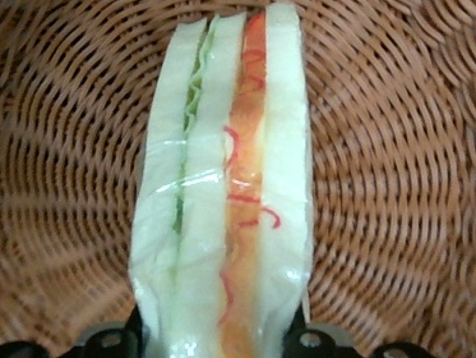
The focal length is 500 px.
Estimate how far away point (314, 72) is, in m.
0.209
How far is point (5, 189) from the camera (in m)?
0.224
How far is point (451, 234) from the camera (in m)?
0.218
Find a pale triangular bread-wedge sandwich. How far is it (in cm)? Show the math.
Pixel: (223, 225)
Edge pixels: (133, 221), (312, 221)
Size in pixels = 312 - 133 = 179 px
True size ≈ 4.9 cm
Depth = focal length * true size / size in pixels = 500 * 4.9 / 179 = 13.7 cm
